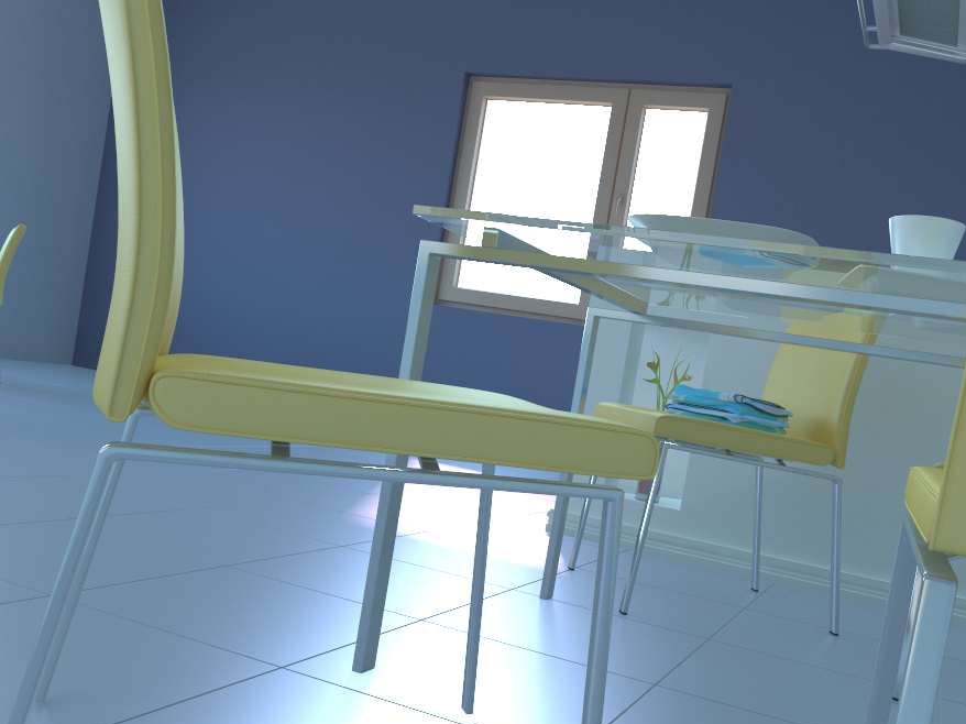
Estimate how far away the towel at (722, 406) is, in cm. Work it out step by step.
Edge pixels: (669, 400), (789, 417)
True size: about 25.0 cm
Size in the image = sqrt((789 - 669)^2 + (417 - 400)^2) = 121 px
Focal length: about 980 px
Distance = focal length * true size / size in the image = 980 * 25.0 / 121 = 202.5 cm
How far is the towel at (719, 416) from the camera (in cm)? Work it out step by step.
Edge pixels: (666, 406), (787, 426)
True size: about 25.5 cm
Size in the image = sqrt((787 - 666)^2 + (426 - 406)^2) = 123 px
Distance = focal length * true size / size in the image = 980 * 25.5 / 123 = 203.2 cm
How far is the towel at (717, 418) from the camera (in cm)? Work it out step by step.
Edge pixels: (668, 407), (785, 429)
True size: about 24.7 cm
Size in the image = sqrt((785 - 668)^2 + (429 - 407)^2) = 119 px
Distance = focal length * true size / size in the image = 980 * 24.7 / 119 = 203.4 cm
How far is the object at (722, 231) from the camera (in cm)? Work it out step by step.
Edge pixels: (628, 218), (810, 237)
True size: about 22.3 cm
Size in the image = sqrt((810 - 628)^2 + (237 - 218)^2) = 183 px
Distance = focal length * true size / size in the image = 980 * 22.3 / 183 = 119.4 cm
